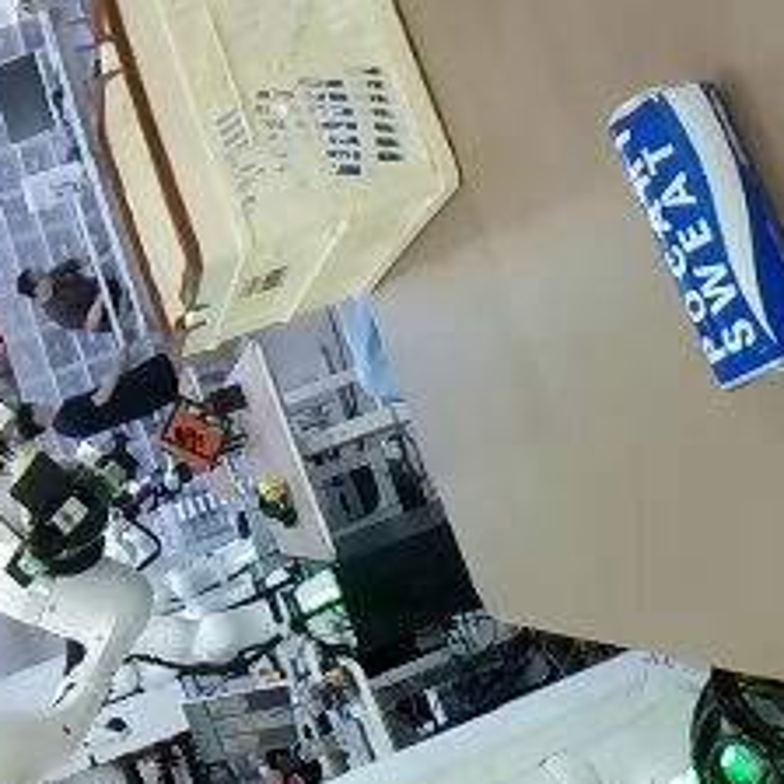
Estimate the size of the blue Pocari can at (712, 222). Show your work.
Real size ≈ 12.9 cm
Endpoints: (655, 88), (775, 368)
Size in the image = √((775 - 655)² + (368 - 88)²) = 305 px
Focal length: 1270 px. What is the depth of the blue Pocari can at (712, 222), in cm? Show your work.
Distance = focal length · real size / size in the image = 1270 · 12.9 / 305 = 53.7 cm
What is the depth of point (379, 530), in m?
2.886
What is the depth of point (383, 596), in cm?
284.2
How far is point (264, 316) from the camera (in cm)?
101.0
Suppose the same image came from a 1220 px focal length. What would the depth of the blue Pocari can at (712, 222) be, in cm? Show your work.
Distance = focal length · real size / size in the image = 1220 · 12.9 / 305 = 51.6 cm
